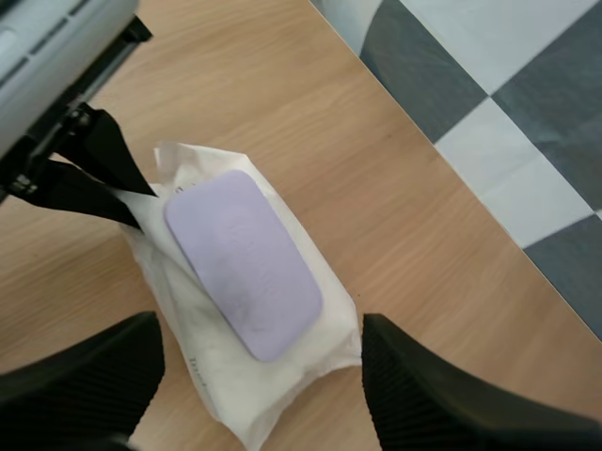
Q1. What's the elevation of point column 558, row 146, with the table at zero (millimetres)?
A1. about 90 millimeters

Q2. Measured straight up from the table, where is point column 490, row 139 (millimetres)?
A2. about 47 millimeters

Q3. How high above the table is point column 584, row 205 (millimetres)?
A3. about 74 millimeters

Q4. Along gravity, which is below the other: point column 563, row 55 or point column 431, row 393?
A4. point column 563, row 55

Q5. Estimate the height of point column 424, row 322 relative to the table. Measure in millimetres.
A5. about 0 millimeters

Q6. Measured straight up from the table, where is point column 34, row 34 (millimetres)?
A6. about 205 millimeters

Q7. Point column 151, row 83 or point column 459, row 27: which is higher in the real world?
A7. point column 459, row 27

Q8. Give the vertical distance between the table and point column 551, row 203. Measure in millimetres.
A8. about 52 millimeters

